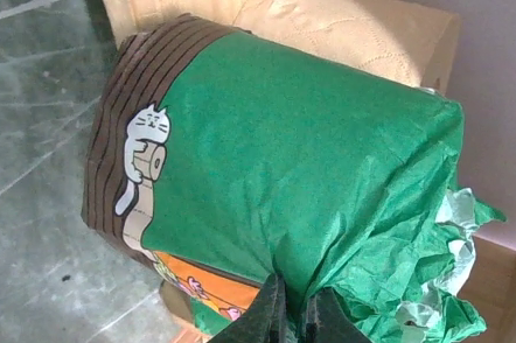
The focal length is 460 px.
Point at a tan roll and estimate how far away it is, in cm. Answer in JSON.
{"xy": [394, 39], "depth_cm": 22.2}
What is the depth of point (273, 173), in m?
0.13
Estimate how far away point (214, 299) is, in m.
0.17
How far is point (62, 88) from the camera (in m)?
0.24
